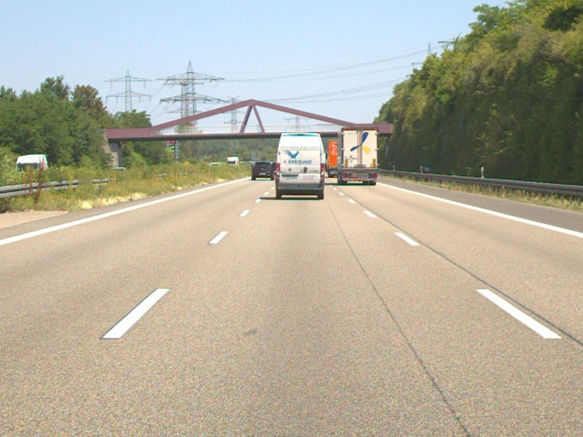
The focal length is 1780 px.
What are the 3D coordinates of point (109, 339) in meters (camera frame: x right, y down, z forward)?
(-1.57, 1.03, 15.39)

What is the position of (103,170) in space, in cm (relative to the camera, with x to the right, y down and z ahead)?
(-757, -194, 7196)

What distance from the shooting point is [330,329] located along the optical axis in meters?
16.3

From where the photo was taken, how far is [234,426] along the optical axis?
10.3 m

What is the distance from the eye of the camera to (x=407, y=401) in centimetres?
1144

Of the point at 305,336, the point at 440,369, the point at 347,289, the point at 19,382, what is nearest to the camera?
the point at 19,382

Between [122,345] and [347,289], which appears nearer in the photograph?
[122,345]

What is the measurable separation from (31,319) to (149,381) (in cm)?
502

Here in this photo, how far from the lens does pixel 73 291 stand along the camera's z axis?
67.9 ft

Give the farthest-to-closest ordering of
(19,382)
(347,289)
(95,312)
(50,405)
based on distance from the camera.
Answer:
(347,289) → (95,312) → (19,382) → (50,405)

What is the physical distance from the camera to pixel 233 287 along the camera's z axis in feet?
71.4

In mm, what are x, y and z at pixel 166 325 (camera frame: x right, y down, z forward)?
(-1174, 997, 16727)

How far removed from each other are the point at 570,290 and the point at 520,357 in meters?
7.41

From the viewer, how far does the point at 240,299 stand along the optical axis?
19922 millimetres

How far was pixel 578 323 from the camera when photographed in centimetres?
1711

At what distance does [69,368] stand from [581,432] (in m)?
4.45

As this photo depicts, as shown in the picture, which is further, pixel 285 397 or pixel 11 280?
pixel 11 280

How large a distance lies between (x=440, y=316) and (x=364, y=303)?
5.68 feet

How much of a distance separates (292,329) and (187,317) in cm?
161

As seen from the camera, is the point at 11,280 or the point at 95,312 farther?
the point at 11,280

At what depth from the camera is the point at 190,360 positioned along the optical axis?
13.7m

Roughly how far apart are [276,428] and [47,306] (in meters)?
8.82

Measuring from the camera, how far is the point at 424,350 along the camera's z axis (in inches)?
573
